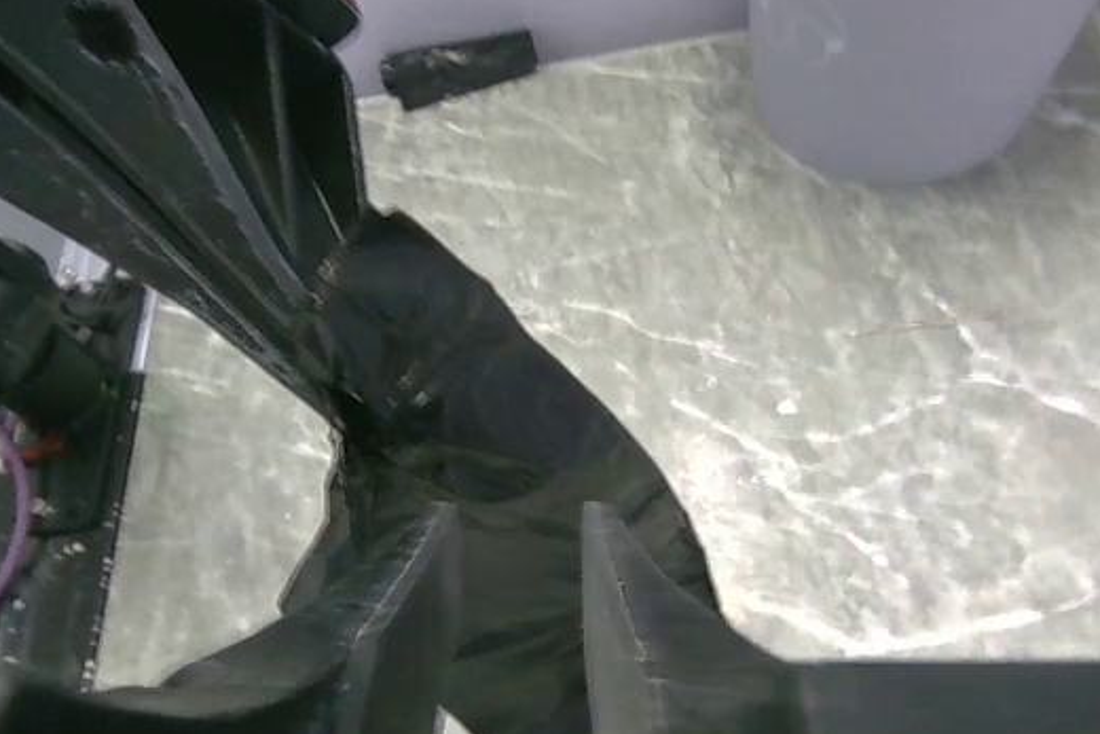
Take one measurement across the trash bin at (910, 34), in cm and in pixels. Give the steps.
True size ≈ 18.4 cm
Edge pixels: (754, 50), (1067, 50)
Size in the image = 1067 − 754 = 313 px
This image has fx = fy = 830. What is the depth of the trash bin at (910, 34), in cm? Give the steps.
Distance from the camera = focal length × true size ÷ size in the image = 830 × 18.4 ÷ 313 = 48.8 cm
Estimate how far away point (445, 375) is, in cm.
15.7
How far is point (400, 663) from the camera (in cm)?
10.9
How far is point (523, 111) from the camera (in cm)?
64.7
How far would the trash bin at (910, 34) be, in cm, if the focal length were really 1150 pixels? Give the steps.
Distance from the camera = focal length × true size ÷ size in the image = 1150 × 18.4 ÷ 313 = 67.6 cm
